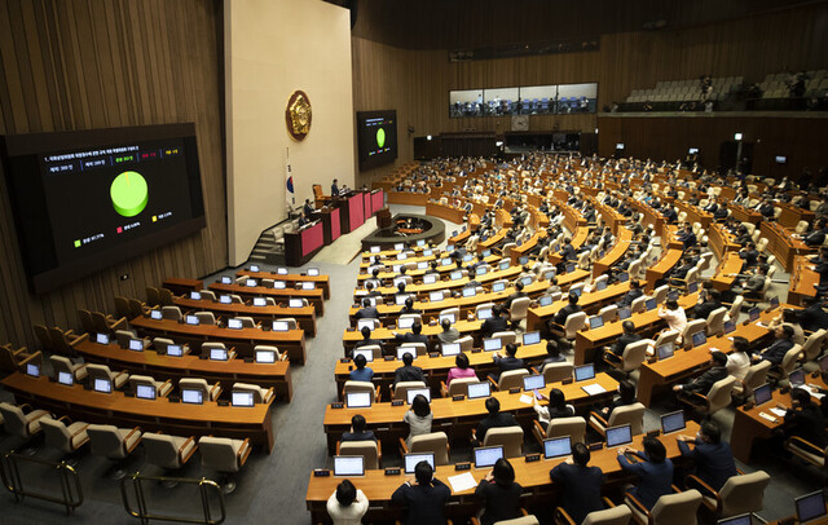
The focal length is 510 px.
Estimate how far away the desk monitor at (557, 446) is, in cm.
544.1
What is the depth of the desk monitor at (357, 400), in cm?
658.6
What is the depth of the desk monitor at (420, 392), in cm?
658.2
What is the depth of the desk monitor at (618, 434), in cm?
555.1
